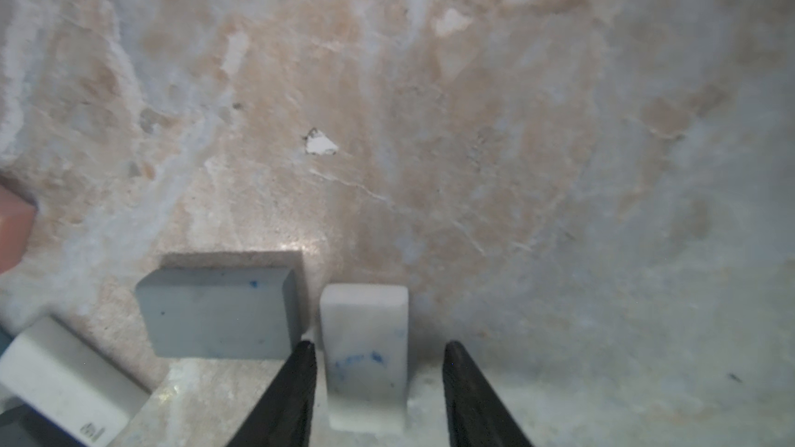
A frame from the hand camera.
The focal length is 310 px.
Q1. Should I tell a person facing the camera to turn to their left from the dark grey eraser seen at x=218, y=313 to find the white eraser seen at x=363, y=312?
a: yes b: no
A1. a: yes

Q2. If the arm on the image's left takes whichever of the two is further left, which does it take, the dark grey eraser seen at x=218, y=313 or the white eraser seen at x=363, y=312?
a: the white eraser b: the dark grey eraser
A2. b: the dark grey eraser

